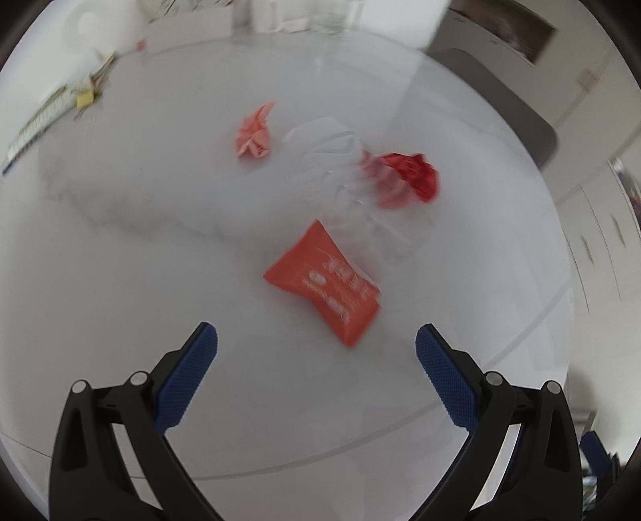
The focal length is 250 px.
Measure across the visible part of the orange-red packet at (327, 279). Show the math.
Real size ≈ 7.8 cm
Edge pixels: (290, 248), (374, 318)
Size in the image = √((374 - 290)² + (318 - 248)²) = 109 px
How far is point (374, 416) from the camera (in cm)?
15.2
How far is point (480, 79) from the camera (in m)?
0.423
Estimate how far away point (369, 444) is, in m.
0.143
